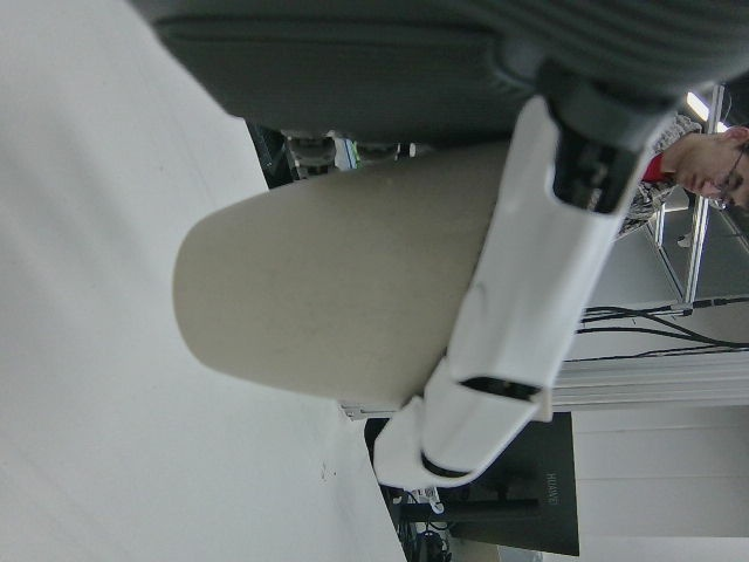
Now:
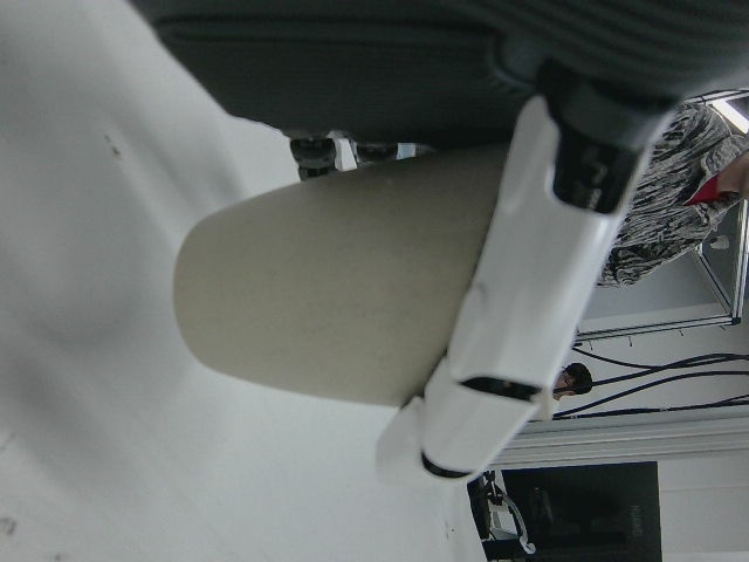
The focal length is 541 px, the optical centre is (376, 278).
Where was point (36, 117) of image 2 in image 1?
out of view
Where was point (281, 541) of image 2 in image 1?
[23, 413]
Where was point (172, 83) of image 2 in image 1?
out of view
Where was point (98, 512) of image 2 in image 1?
out of view
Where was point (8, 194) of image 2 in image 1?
out of view
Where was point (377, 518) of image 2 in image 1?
[204, 431]
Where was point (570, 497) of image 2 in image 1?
hidden
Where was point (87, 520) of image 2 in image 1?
out of view
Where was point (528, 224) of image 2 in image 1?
moved
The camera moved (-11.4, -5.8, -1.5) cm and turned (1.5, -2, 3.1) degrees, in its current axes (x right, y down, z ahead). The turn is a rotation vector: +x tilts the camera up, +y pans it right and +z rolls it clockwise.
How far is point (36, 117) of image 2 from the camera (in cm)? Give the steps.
In image 1: out of view, so can't triangulate
Estimated depth ≈ 18.5 cm
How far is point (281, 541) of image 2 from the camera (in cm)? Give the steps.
In image 1: (23, 413)
Lens distortion: small
Without the rotation = (23, 413) rotated by (-1.5, 2, -3.1) degrees = (55, 443)
Parallax in x = 55 - 281 = -226 px
Pixels from centre = 55 - 376 = -321 px
Depth = (focal length * move right - pixels from centre * move ahead) / parallax = (541 * (-11.4) - (-321) * (-1.5)) / (-226) = (-6167.4 - 481.5) / (-226) = -6648.9 / (-226) = 29.4 cm
